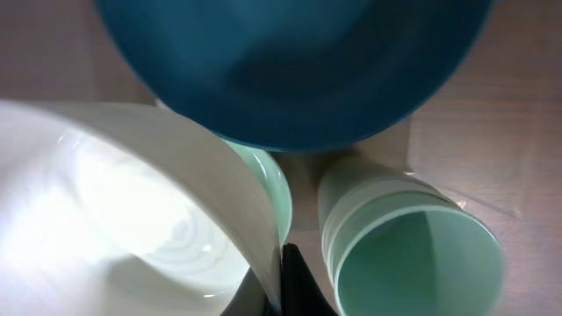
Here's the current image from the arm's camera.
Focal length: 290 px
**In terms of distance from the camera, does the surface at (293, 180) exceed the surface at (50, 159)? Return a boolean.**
True

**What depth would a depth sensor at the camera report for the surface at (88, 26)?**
The surface at (88, 26) lies at roughly 20.9 centimeters from the camera.

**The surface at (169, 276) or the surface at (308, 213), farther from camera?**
Of the surface at (169, 276) and the surface at (308, 213), the one sitting further away is the surface at (308, 213).

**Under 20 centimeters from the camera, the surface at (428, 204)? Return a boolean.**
True

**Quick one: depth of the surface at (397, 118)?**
The surface at (397, 118) lies at roughly 15.4 centimeters from the camera.

